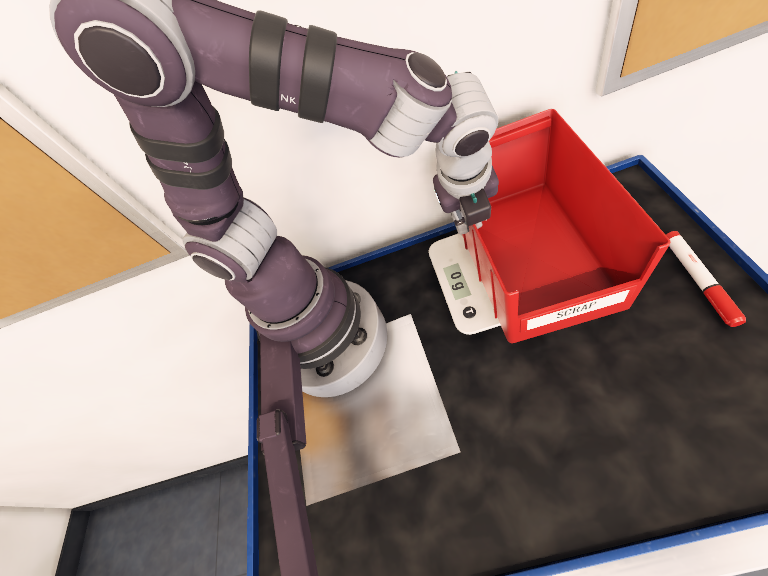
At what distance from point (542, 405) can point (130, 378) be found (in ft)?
2.761

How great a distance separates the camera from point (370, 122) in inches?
8.45

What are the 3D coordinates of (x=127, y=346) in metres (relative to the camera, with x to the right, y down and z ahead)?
(-0.500, 0.114, 0.719)

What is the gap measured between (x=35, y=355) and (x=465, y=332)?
2.562 feet

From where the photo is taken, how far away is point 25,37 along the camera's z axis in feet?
1.065

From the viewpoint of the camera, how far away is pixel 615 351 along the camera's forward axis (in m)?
0.443

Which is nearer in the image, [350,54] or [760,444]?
[350,54]

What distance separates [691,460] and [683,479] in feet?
0.070

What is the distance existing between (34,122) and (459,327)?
51.7cm

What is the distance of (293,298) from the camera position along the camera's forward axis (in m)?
0.397

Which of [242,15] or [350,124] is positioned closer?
[242,15]

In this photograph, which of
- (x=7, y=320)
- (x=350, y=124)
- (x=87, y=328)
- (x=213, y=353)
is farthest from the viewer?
(x=213, y=353)

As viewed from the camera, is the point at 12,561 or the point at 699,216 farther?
the point at 12,561

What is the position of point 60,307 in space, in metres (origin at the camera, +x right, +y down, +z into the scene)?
(-0.524, 0.032, 0.597)

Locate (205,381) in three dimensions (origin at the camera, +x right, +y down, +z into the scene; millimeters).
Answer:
(-435, 228, 897)

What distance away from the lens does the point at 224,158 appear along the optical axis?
0.263 meters

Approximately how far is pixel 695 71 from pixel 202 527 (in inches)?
74.84

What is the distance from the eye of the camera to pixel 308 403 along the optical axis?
0.522 m

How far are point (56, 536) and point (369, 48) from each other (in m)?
2.123

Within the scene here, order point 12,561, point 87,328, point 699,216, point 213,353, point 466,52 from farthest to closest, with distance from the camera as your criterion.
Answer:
point 12,561 → point 213,353 → point 87,328 → point 699,216 → point 466,52

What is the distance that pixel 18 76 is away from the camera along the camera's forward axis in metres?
0.346

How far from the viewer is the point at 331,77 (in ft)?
0.636

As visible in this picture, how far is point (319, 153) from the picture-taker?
47.2cm
